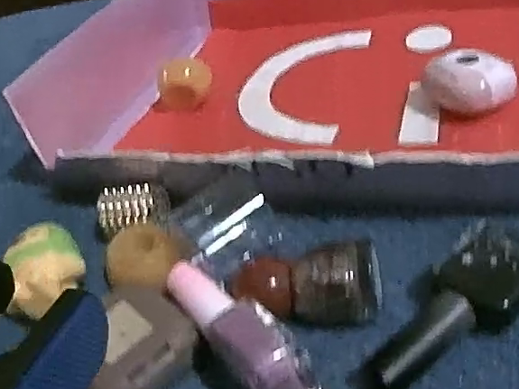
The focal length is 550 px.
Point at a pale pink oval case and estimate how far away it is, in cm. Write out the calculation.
Position in the image: (469, 82)
Edge pixels: (422, 78), (517, 87)
Apparent size = √((517 - 422)² + (87 - 78)²) = 95 px
Real size ≈ 5.3 cm
Distance from the camera = focal length × real size / apparent size = 550 × 5.3 / 95 = 30.7 cm
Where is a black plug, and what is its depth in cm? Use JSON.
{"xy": [458, 308], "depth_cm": 18.1}
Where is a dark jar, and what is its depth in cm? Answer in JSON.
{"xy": [341, 281], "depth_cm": 19.6}
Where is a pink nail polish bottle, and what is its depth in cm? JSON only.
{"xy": [246, 344], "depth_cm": 16.4}
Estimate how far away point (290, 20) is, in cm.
43.5
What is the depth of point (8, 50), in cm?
54.4
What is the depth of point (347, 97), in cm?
33.9
